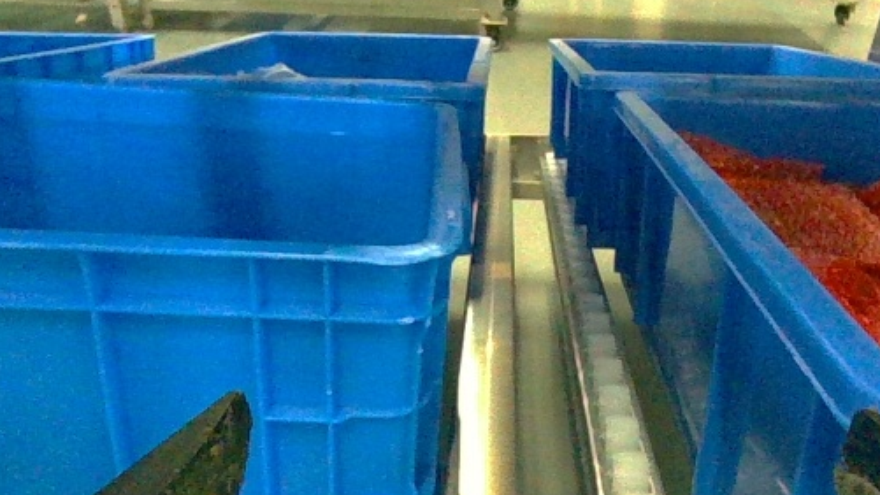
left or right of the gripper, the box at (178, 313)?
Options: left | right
left
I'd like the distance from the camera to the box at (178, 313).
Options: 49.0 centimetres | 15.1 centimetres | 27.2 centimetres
27.2 centimetres
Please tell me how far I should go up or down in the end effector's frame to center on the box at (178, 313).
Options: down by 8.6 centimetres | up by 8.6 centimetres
down by 8.6 centimetres
